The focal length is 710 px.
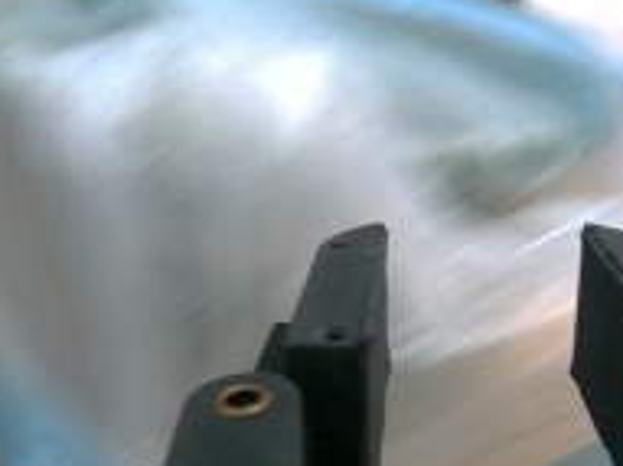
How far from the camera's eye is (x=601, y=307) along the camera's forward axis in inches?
3.48

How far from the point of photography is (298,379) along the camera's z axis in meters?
0.075

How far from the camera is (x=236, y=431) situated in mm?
65

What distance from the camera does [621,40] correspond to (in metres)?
1.731
